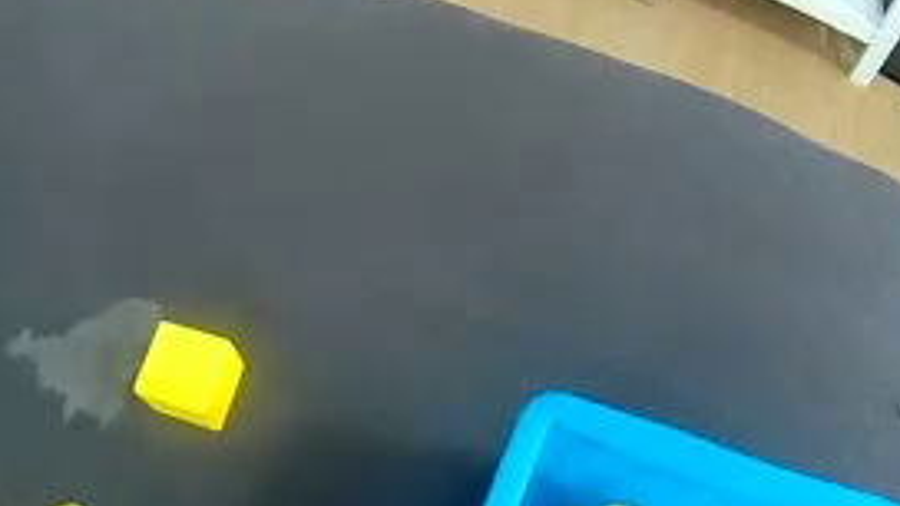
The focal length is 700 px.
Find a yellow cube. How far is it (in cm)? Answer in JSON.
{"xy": [190, 378], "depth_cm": 25.1}
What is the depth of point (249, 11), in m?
0.374
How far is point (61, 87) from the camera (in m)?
0.359
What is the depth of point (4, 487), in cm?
26.3
